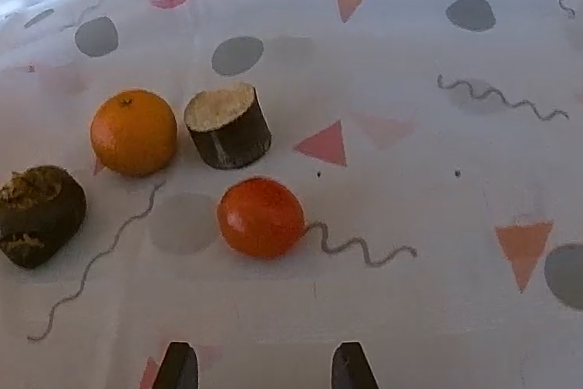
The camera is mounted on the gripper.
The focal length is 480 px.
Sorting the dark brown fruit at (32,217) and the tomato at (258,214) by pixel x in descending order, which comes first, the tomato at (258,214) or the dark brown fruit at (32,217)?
the tomato
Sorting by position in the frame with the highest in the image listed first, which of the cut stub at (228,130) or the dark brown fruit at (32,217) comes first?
the cut stub
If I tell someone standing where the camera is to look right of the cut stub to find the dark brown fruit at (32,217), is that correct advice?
no
